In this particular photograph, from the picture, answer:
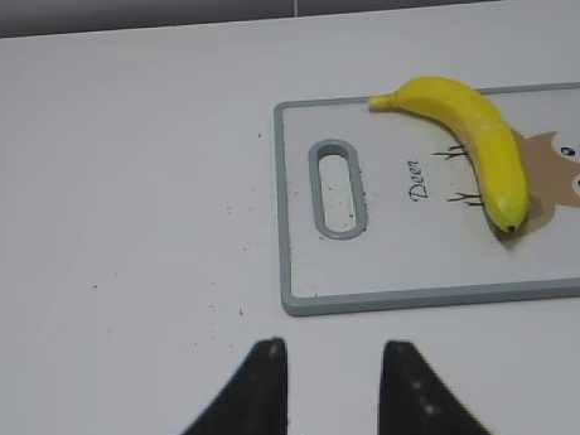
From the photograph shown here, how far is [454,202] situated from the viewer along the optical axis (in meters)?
0.468

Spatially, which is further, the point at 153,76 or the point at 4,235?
the point at 153,76

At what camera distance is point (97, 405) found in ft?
1.252

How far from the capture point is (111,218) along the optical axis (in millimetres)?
484

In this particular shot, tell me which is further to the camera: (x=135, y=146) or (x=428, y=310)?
(x=135, y=146)

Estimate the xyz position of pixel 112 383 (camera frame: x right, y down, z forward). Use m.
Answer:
(-0.109, 0.103, 0.391)

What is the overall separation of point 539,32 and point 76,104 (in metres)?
0.459

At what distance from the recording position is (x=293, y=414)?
1.210ft

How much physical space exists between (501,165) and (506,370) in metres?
0.151

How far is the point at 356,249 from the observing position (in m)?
0.445

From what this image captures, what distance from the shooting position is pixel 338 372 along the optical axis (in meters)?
0.385

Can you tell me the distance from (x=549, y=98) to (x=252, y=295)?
12.74 inches

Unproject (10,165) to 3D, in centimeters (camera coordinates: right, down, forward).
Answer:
(-23.1, -4.3, 53.2)

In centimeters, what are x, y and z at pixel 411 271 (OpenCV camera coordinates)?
(8.5, 3.8, 42.8)

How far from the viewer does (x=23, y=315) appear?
0.429 m

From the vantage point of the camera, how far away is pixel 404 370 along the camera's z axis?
0.335 ft

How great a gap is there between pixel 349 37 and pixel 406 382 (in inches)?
22.85

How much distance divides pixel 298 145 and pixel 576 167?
22.5 cm

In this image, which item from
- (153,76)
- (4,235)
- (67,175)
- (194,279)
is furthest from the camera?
(153,76)

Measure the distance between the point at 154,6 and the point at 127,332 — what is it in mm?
421

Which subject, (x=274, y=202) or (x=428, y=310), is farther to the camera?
(x=274, y=202)

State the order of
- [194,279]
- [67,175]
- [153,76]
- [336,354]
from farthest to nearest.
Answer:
[153,76] → [67,175] → [194,279] → [336,354]

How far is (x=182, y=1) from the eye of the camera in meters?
0.697
